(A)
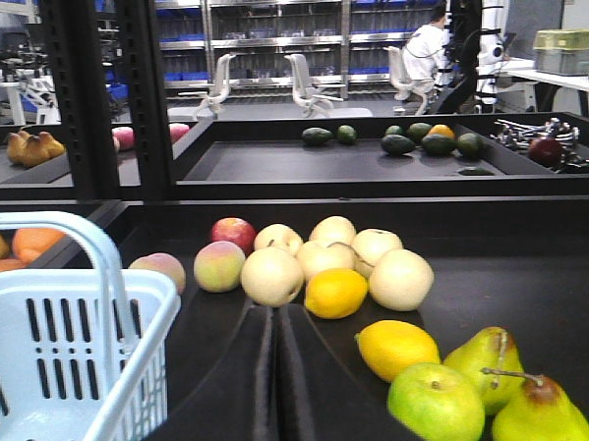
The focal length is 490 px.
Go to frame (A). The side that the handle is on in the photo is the left.
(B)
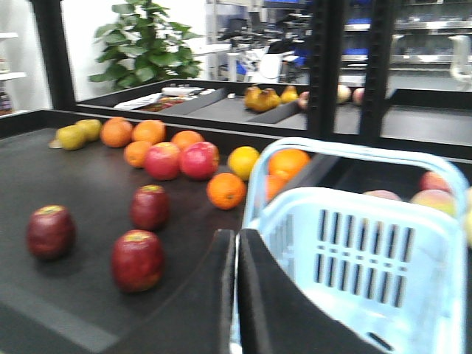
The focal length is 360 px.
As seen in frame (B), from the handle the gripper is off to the left.
